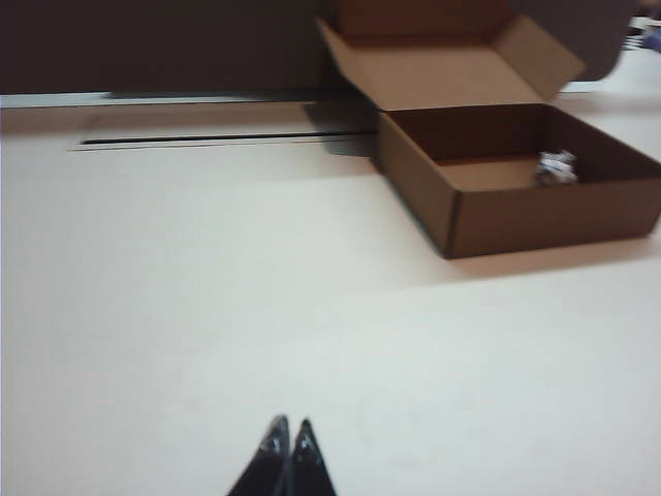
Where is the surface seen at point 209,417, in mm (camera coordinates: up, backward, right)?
(-93, -259, -72)

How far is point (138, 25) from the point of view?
1.962 ft

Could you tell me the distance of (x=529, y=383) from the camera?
0.28m

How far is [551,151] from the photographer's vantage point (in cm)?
54.7

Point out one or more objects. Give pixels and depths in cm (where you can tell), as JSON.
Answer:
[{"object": "paper box", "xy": [516, 186]}, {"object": "paper ball", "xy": [557, 166], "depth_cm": 47.1}]

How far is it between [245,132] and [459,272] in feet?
1.16

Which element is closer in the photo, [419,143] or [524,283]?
[524,283]

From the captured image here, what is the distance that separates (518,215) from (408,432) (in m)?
0.20

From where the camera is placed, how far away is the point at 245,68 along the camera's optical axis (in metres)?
0.66

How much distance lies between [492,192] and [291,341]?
0.19m

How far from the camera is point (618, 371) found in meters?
0.29

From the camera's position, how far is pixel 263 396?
272 millimetres

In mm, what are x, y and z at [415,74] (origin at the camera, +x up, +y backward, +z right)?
(210, -568, 92)

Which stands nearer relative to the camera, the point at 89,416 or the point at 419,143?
the point at 89,416

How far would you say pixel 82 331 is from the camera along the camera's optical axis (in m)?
0.31

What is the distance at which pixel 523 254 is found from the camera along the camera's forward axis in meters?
0.40

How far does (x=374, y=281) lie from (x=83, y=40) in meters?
0.51

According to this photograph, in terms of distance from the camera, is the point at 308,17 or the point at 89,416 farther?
the point at 308,17
